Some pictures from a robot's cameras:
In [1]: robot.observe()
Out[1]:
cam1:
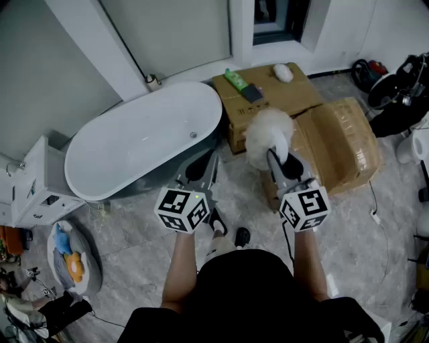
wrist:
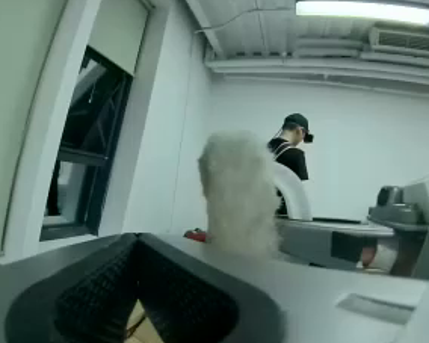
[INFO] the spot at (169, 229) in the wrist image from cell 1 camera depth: 2.64 m
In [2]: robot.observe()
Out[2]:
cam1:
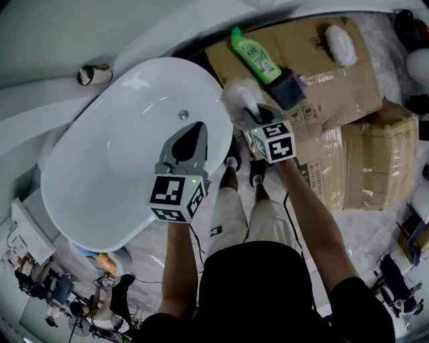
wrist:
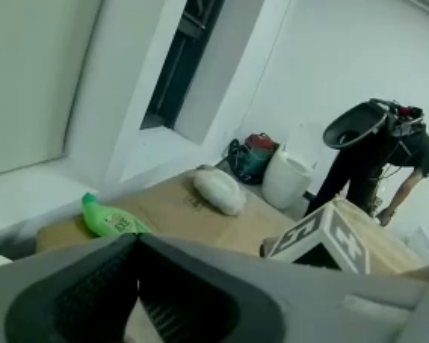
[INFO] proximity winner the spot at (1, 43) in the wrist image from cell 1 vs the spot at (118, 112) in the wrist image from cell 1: The spot at (1, 43) in the wrist image from cell 1
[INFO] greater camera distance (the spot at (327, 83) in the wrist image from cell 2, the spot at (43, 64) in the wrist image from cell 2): The spot at (327, 83) in the wrist image from cell 2
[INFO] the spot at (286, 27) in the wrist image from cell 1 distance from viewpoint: 2.42 m
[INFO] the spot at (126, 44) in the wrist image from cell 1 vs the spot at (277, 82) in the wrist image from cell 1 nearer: The spot at (126, 44) in the wrist image from cell 1
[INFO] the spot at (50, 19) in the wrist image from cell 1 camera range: 0.86 m
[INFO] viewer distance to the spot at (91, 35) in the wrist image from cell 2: 0.48 m
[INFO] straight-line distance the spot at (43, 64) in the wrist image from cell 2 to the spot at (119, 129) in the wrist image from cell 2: 0.27 m
